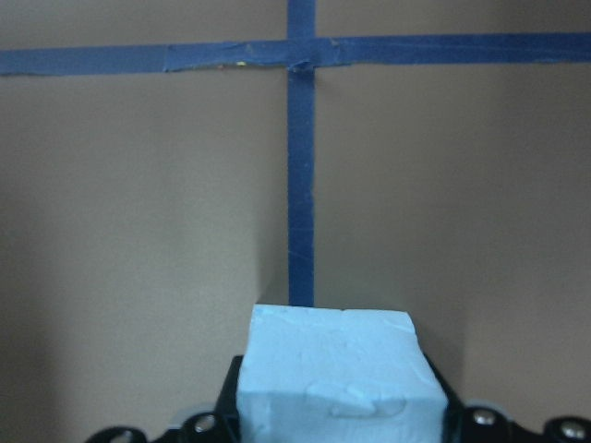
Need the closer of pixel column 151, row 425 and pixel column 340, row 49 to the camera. Pixel column 340, row 49.
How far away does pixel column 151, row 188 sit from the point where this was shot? 0.166 m.
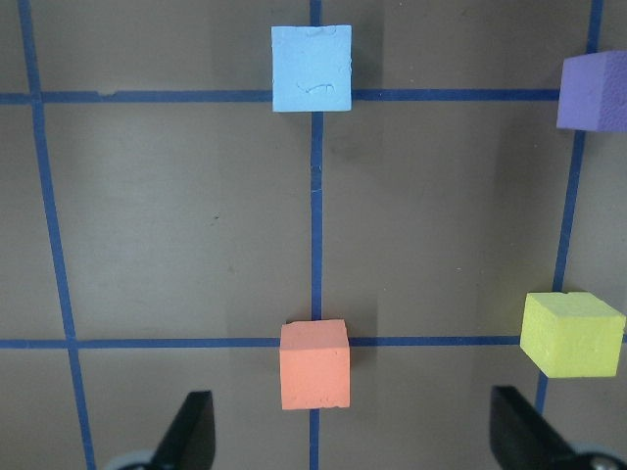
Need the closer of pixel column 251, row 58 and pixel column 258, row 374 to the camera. Pixel column 251, row 58.
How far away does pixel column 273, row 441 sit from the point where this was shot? 0.491 m.
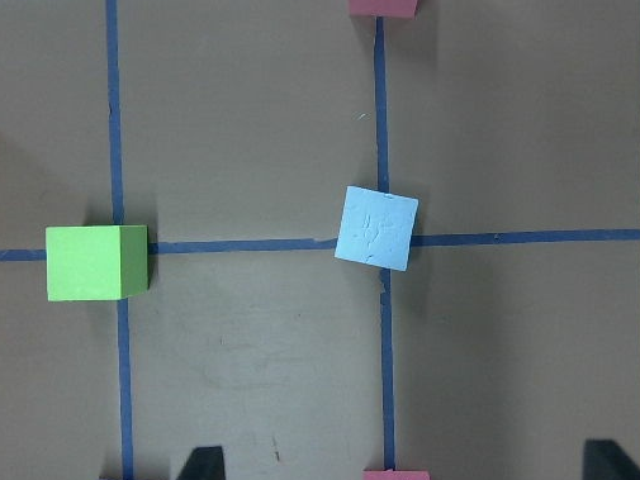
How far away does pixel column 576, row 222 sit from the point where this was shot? 0.521 m.
